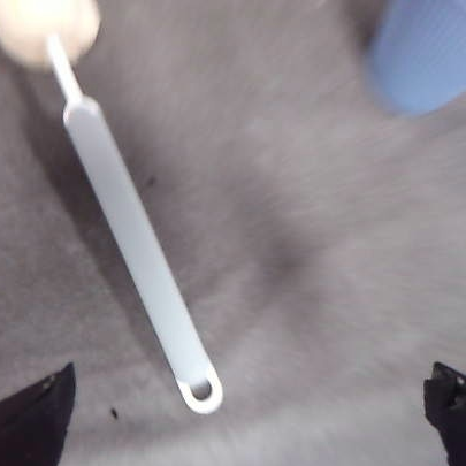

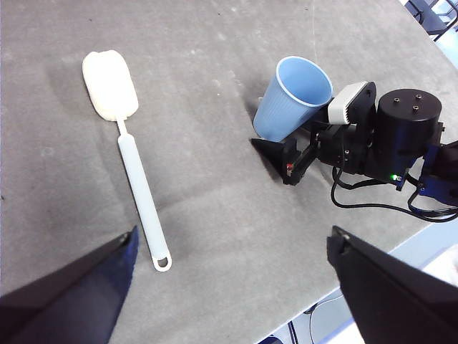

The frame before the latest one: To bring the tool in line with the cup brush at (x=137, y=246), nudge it left.
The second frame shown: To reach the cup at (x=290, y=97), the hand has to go right.
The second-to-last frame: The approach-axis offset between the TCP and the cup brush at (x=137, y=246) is 13.3 cm.
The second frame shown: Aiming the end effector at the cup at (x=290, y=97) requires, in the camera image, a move up.
